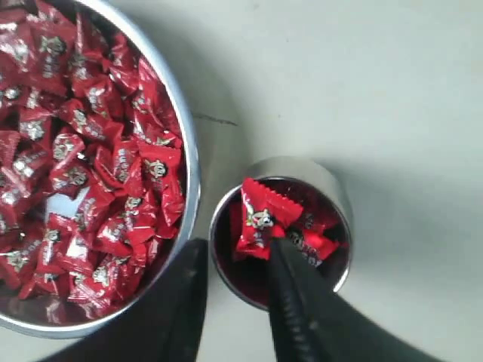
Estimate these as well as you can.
The small steel cup @ column 245, row 275 lies ahead of the gripper tips, along the gripper axis, by fifty-seven millimetres.
The remaining forward travel before the fingers are even with the steel bowl @ column 47, row 317 is one hundred eleven millimetres.
For the fingers to line up with the steel bowl @ column 47, row 317, the hand should shift one hundred thirty-four millimetres to the left.
The planar move that aligns the end effector with the small steel cup @ column 245, row 275 is four millimetres to the right and forty-eight millimetres down.
